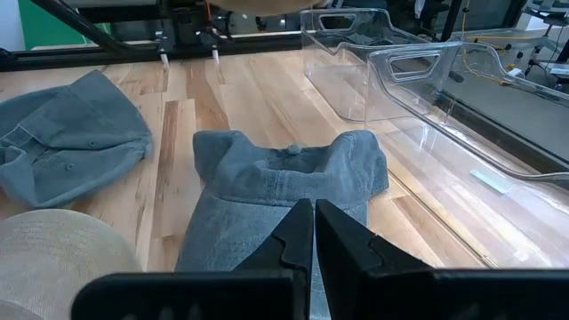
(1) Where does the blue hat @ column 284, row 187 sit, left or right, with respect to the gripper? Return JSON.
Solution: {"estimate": "left"}
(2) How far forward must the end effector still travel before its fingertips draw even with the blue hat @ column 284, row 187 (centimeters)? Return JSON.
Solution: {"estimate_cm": 9.9}
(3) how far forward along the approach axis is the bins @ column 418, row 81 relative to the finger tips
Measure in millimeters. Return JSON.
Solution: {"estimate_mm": 304}
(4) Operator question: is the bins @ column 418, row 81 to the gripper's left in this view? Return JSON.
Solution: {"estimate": false}
